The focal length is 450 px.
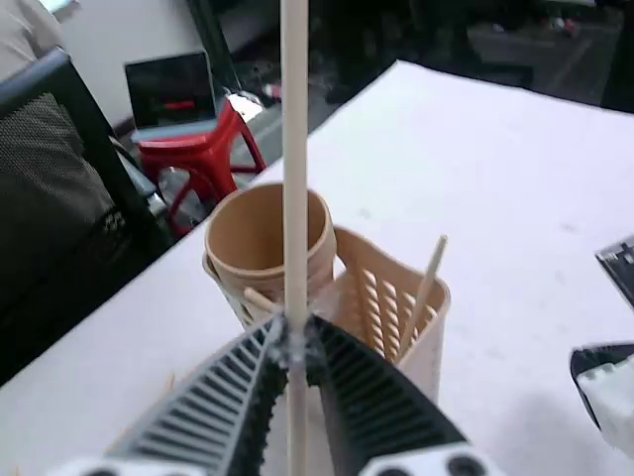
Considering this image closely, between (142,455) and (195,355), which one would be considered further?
(195,355)

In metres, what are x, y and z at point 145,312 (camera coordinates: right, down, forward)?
(-0.170, 0.082, 0.469)

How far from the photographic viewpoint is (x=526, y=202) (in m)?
0.460

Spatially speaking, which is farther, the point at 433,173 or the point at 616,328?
the point at 433,173

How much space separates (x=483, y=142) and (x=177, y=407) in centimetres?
51.5

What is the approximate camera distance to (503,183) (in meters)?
0.483

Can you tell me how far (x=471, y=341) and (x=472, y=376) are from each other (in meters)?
0.030

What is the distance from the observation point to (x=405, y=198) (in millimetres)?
496

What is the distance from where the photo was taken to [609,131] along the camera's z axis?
509 mm

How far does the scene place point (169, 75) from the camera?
3.769 feet

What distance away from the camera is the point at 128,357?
1.448 feet

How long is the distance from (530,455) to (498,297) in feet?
0.421

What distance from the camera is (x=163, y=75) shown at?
45.27 inches

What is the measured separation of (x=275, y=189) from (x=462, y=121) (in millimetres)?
339

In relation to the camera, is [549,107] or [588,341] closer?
[588,341]

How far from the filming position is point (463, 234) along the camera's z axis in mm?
450

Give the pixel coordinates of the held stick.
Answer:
[294,149]

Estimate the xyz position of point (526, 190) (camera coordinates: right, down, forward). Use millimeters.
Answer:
(227, -45, 471)
